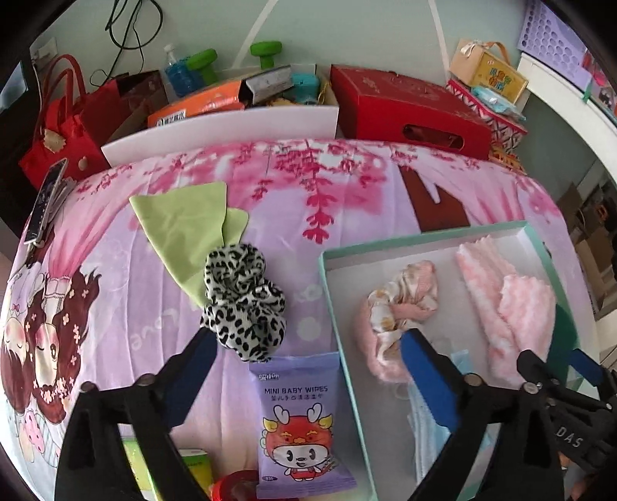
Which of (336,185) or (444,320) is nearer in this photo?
(444,320)

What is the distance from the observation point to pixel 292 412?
127 millimetres

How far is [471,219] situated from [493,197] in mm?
87

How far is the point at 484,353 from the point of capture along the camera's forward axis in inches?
6.35

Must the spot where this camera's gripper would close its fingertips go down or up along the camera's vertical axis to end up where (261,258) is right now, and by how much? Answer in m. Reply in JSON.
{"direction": "up", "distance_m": 0.040}

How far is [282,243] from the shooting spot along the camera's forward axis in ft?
0.70

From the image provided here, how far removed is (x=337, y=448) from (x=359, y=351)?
7.8 cm

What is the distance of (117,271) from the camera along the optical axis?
18.8 cm

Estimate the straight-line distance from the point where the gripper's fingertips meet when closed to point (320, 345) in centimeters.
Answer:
4.8

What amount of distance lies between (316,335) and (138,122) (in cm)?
55.4

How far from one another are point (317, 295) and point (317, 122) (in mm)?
257

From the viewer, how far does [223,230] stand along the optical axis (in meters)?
0.21

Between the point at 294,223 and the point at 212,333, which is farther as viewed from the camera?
the point at 294,223

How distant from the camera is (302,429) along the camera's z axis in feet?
0.39

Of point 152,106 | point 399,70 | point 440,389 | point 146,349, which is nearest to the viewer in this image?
point 440,389

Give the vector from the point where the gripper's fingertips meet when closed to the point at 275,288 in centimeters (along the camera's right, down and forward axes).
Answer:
(-2.2, -1.8, 3.5)

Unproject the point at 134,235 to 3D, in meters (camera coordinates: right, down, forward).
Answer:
(-0.191, -0.033, 0.209)

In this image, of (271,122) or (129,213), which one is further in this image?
(271,122)

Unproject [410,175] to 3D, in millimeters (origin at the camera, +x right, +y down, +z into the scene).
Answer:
(132, -116, 269)

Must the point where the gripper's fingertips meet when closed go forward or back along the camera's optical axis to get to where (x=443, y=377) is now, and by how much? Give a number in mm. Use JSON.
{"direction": "back", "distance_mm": 60}

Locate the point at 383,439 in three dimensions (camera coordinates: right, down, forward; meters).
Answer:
(0.056, 0.128, 0.134)

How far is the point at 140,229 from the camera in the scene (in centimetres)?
21.3

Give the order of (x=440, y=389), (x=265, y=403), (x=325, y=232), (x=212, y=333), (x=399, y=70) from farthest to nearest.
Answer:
1. (x=399, y=70)
2. (x=325, y=232)
3. (x=265, y=403)
4. (x=212, y=333)
5. (x=440, y=389)

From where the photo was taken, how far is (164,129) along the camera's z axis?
0.27 metres

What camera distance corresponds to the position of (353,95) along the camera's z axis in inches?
12.98

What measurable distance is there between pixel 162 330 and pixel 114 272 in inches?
3.74

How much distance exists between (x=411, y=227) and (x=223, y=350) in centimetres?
21.2
